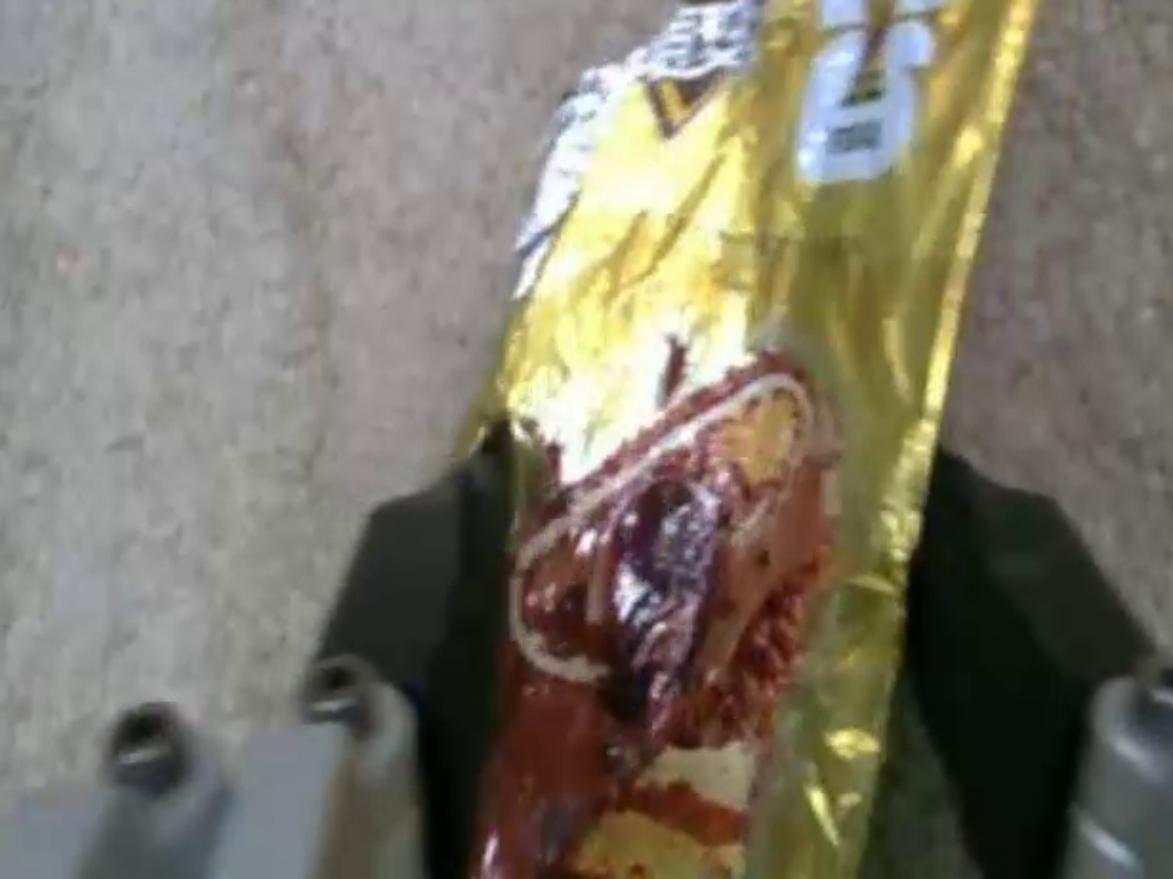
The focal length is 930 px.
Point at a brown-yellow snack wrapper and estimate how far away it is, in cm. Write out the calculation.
Position in the image: (756, 224)
Endpoints: (482, 401), (921, 496)
Span in pixels = sqrt((921 - 482)^2 + (496 - 401)^2) = 449 px
True span: about 5.8 cm
Depth = focal length * true span / span in pixels = 930 * 5.8 / 449 = 12.0 cm
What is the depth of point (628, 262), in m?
0.121
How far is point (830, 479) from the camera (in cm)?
10.8
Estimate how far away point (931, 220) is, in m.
0.109
